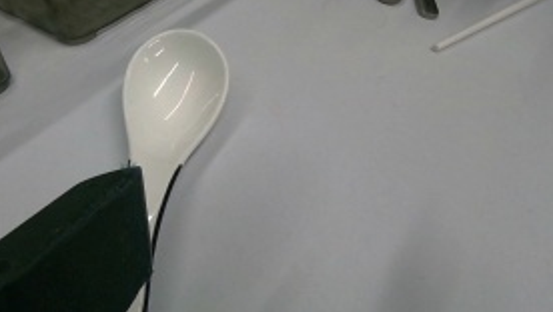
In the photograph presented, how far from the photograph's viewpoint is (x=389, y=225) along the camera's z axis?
6.47 inches

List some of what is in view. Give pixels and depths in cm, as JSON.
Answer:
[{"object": "spoon", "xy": [171, 95], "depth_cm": 19.4}]

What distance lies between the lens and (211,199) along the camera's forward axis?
0.168 m

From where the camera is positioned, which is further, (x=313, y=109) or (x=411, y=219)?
(x=313, y=109)

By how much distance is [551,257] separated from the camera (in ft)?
0.519

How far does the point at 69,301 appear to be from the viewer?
0.066m

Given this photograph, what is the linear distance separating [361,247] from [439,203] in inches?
1.61

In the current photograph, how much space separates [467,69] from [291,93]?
10.4 centimetres

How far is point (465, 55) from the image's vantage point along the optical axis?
24.2 cm

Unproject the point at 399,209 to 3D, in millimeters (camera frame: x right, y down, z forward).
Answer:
(49, 21, 170)

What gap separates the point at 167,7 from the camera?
251 mm

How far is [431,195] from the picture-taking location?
175 mm

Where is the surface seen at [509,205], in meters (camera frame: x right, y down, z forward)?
(0.098, 0.021, 0.173)

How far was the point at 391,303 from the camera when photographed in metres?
0.144

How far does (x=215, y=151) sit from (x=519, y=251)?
0.419 ft

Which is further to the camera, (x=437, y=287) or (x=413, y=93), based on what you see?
(x=413, y=93)
